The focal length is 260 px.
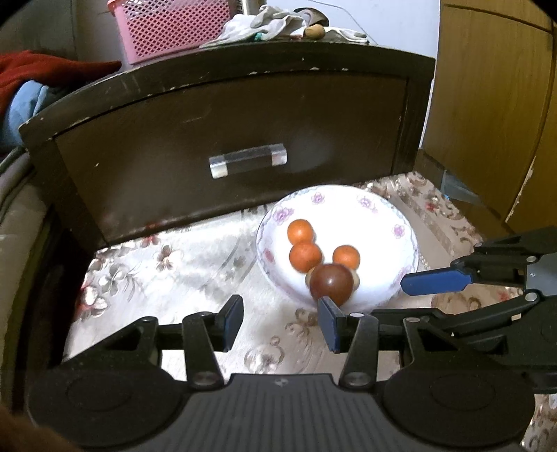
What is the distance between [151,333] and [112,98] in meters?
0.244

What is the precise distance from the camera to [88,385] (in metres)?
0.044

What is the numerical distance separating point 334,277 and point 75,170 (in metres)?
0.311

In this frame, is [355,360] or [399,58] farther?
[399,58]

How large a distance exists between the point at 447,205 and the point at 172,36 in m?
0.537

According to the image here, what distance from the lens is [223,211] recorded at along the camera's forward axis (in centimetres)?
34.0

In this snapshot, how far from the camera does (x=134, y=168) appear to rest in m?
0.258

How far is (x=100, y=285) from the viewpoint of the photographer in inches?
10.82

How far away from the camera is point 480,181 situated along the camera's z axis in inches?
24.12

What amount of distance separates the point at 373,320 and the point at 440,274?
0.314 feet

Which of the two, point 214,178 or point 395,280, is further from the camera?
point 214,178

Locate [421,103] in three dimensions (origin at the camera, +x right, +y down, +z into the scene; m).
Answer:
(0.204, -0.197, 0.294)

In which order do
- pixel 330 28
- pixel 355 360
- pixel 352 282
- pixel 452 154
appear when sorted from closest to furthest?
pixel 355 360 → pixel 352 282 → pixel 330 28 → pixel 452 154

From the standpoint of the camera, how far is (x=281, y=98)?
0.255 m

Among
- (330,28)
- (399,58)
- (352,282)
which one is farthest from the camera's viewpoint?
(330,28)

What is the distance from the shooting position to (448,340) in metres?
0.069

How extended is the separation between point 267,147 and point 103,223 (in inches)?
9.40

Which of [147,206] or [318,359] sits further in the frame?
[147,206]

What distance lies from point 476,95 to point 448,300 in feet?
2.300

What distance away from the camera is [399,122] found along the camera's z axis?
31.3 cm

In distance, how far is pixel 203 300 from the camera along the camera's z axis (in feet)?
0.877

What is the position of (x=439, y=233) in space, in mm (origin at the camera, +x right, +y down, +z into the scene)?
(219, -9, 306)

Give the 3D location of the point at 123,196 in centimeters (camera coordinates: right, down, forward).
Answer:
(-19.5, -5.4, 27.7)
